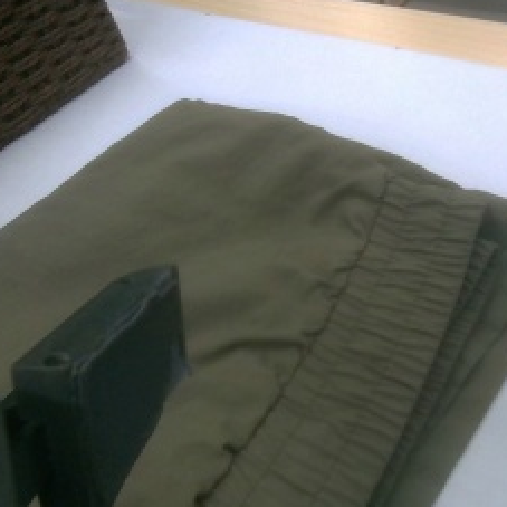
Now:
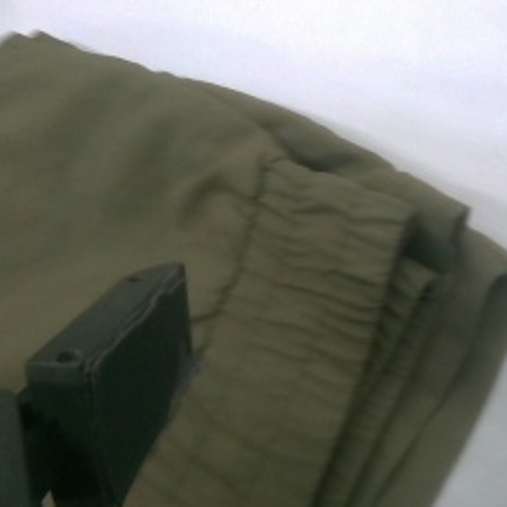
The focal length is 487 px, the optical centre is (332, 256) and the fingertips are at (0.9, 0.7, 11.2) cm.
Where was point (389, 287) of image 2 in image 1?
[473, 249]
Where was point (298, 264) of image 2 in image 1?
[410, 236]
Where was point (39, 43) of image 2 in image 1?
[206, 105]
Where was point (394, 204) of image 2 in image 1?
[477, 198]
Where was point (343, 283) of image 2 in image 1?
[444, 244]
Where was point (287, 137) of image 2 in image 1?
[396, 169]
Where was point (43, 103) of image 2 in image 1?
[222, 138]
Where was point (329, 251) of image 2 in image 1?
[433, 226]
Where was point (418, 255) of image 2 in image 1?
[487, 235]
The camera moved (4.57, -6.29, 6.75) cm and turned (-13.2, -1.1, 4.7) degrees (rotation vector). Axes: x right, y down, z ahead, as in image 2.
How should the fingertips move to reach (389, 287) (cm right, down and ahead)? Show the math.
Same point in image 1: (473, 249)
Lens distortion: small
With the camera's turn undone = (473, 249) rotated by (13.2, 1.1, -4.7) degrees = (482, 121)
Parallax in y = 121 − 287 = -166 px
Pixels from centre = 121 − 256 = -135 px
Depth = (focal length × move down − pixels from centre × move ahead) / parallax = (487 × (-6.29) − (-135) × 6.75) / (-166) = (-3063.23 − (-911.25)) / (-166) = -2151.98 / (-166) = 13.0 cm
Right of the camera = (x − centre x) × depth / focal length = (389 − 332) × 13.0 / 487 = 1.5 cm
Down from the camera = (y − centre y) × depth / focal length = (287 − 256) × 13.0 / 487 = 0.8 cm
Offset = (right, down, depth) − fingertips = (1.5, 0.8, 13.0) − (0.9, 0.7, 11.2) = (0.6, 0.1, 1.8) cm
If I closed now, would that point be between the fingertips? no
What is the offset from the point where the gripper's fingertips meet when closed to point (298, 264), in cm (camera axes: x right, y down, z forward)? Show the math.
Same point in image 1: (410, 236)
Lens distortion: small
With the camera's turn undone = (410, 236) rotated by (13.2, 1.1, -4.7) degrees = (416, 113)
Parallax in y = 113 − 264 = -151 px
Pixels from centre = 113 − 256 = -143 px
Depth = (focal length × move down − pixels from centre × move ahead) / parallax = (487 × (-6.29) − (-143) × 6.75) / (-151) = (-3063.23 − (-965.25)) / (-151) = -2097.98 / (-151) = 13.9 cm
Right of the camera = (x − centre x) × depth / focal length = (298 − 332) × 13.9 / 487 = -1.0 cm
Down from the camera = (y − centre y) × depth / focal length = (264 − 256) × 13.9 / 487 = 0.2 cm
Offset = (right, down, depth) − fingertips = (-1.0, 0.2, 13.9) − (0.9, 0.7, 11.2) = (-1.9, -0.5, 2.7) cm
If I closed now, would that point be between the fingertips? no
